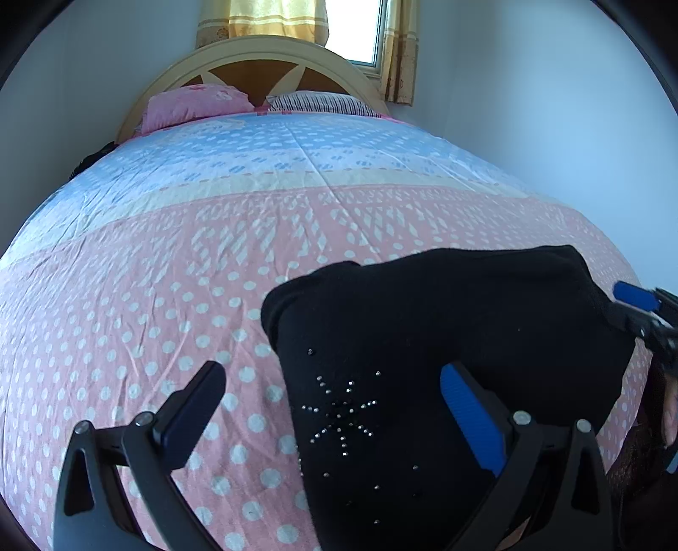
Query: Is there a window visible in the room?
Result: Yes, a window is visible in the room.
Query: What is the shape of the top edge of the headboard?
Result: A curved arch
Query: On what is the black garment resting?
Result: The black garment is resting on the bed.
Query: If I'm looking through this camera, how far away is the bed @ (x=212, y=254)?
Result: 21.2 centimetres
